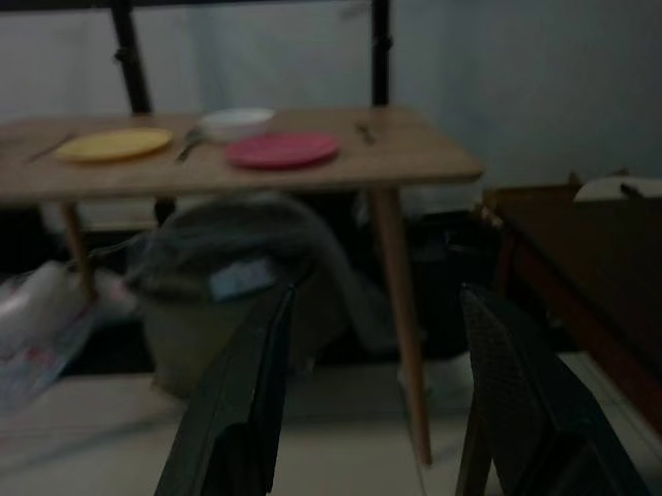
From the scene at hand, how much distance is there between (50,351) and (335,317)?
0.789m

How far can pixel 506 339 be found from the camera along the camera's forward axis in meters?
0.085

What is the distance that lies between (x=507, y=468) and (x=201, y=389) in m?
0.062

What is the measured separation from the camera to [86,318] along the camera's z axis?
1.271 meters

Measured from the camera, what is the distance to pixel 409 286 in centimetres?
77.3

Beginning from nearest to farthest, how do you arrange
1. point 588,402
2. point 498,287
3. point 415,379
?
point 588,402, point 498,287, point 415,379

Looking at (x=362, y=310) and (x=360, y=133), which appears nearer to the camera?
(x=360, y=133)

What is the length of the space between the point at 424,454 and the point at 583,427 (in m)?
0.916

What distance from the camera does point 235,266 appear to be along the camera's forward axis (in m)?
0.866

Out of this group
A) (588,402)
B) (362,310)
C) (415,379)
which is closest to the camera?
(588,402)

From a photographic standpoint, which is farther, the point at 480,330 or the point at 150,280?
the point at 150,280

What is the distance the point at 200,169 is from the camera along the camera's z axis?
2.169ft

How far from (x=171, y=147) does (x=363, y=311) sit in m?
0.643

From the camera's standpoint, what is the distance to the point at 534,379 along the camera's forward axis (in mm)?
75

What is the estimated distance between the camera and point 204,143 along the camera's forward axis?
0.795 meters

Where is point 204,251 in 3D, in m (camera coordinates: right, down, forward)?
(-0.284, 0.022, 0.949)

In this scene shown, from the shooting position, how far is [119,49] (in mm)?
1286

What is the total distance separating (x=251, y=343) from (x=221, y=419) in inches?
0.66

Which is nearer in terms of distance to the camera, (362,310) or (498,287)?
(498,287)

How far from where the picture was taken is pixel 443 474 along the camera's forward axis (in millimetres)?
865

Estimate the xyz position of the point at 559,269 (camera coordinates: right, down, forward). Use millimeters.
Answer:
(234, 28, 428)

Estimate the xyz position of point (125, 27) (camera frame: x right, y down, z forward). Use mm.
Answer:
(-619, -649, 1272)

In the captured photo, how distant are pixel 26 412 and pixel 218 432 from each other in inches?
51.23
